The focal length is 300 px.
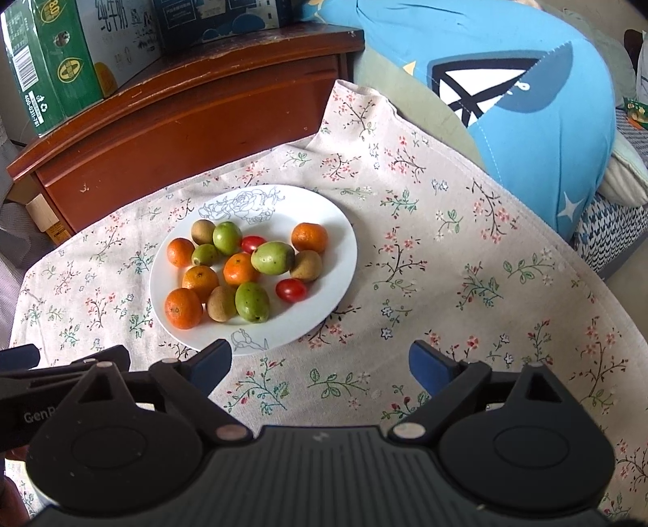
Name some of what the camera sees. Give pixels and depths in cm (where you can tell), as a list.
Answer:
- green carton [53, 61]
- blue cushion [527, 104]: 14.2 cm
- white plate [336, 283]: 25.2 cm

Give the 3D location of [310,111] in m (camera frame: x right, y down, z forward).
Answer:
(-0.013, -0.218, 0.365)

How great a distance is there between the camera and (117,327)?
0.254 metres

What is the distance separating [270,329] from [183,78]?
0.283 metres

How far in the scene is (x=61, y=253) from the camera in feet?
1.085

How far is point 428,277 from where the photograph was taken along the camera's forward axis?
26.0 cm

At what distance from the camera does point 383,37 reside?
24.6 centimetres

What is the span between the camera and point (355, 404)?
0.657 ft

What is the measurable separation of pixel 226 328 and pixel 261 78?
288 mm

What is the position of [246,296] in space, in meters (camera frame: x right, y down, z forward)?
(-0.058, 0.019, 0.232)

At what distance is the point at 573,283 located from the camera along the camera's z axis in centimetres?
16.8

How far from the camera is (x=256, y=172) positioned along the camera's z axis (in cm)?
38.0

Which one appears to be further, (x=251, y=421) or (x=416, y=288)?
(x=416, y=288)

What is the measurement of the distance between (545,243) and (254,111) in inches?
13.71

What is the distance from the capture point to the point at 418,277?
0.262 m

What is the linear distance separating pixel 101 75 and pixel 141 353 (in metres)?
0.307

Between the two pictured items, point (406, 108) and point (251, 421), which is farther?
point (406, 108)
